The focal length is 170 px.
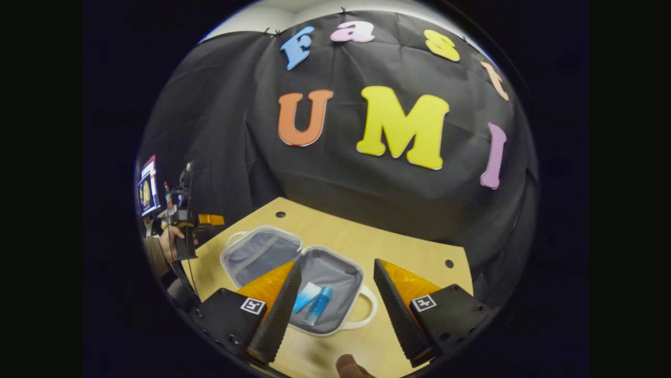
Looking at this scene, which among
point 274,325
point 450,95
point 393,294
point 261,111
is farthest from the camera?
point 261,111

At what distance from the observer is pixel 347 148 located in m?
0.725

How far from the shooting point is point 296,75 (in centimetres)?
69.8

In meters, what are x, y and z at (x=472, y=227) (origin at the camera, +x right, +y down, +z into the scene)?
(0.625, 0.176, 0.586)

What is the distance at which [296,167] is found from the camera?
0.864 m

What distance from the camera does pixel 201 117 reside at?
0.546 m

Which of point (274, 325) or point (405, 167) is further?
point (405, 167)

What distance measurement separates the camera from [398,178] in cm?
66.4

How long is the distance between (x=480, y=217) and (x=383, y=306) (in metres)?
0.591

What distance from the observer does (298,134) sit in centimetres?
81.0

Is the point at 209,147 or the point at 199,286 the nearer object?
the point at 199,286

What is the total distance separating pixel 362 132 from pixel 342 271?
59.4 cm

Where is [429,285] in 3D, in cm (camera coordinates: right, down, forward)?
(6.3, 7.0, 8.5)

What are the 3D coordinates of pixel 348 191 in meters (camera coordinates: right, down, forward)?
(0.060, 0.011, 0.787)

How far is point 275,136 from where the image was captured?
861 millimetres

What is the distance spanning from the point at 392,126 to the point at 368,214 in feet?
1.486

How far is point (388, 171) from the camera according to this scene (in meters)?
0.673

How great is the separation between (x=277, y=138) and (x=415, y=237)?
2.950 ft

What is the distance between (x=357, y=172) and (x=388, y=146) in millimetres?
182

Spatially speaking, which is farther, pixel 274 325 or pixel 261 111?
pixel 261 111

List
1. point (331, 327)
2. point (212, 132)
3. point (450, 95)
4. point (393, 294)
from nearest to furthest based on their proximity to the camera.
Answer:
point (393, 294), point (331, 327), point (450, 95), point (212, 132)

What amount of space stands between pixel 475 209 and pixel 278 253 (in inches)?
31.85

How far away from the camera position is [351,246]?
2.063ft
